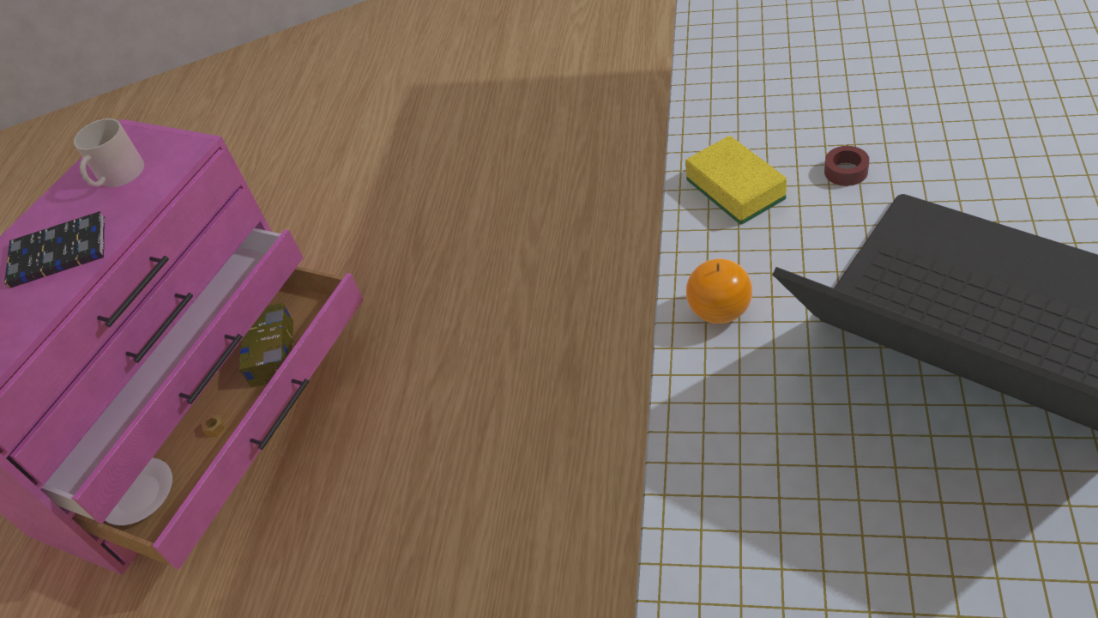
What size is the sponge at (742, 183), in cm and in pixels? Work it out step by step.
True span: about 11.0 cm
Opposite edges: (702, 150), (770, 207)
Apparent span = sqrt((770 - 702)^2 + (207 - 150)^2) = 89 px
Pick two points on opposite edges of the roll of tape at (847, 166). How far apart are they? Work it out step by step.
True span: about 4.9 cm
Opposite edges: (824, 166), (868, 166)
Apparent span = 868 - 824 = 44 px
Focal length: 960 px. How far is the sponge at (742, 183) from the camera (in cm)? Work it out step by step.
Depth = focal length * true span / apparent span = 960 * 11.0 / 89 = 118.7 cm
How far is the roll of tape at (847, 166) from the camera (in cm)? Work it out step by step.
Depth = focal length * true span / apparent span = 960 * 4.9 / 44 = 106.9 cm
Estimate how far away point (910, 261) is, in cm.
101.5
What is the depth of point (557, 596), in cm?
172.2
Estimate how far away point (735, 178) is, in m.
1.112
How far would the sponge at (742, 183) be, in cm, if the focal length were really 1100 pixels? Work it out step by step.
Depth = focal length * true span / apparent span = 1100 * 11.0 / 89 = 136.0 cm
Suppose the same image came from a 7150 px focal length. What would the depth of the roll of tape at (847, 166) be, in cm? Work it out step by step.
Depth = focal length * true span / apparent span = 7150 * 4.9 / 44 = 796.2 cm
